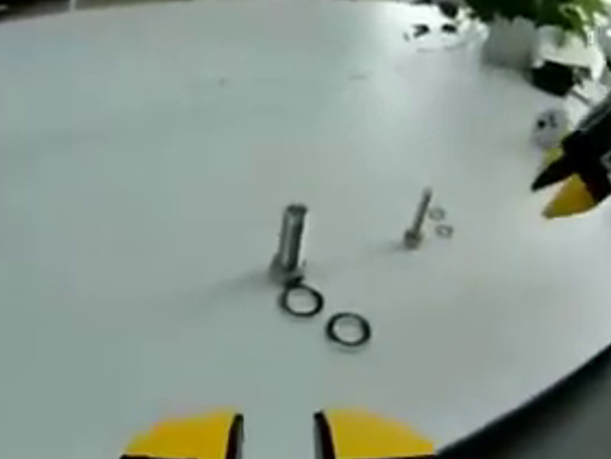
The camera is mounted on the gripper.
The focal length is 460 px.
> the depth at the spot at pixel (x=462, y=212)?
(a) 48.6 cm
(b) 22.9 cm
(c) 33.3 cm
a
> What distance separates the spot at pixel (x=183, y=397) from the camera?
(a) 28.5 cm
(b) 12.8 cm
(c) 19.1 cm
a
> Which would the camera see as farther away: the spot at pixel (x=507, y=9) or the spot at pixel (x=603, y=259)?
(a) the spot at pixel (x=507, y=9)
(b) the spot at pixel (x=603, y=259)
a
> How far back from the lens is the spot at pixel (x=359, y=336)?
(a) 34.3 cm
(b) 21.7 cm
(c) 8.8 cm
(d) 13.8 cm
a
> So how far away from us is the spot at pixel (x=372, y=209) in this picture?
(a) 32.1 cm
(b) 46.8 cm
b
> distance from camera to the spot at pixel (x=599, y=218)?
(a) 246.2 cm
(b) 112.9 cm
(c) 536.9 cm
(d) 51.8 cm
d
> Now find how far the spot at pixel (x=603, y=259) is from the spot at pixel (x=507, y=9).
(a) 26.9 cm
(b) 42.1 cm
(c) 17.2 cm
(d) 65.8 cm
d
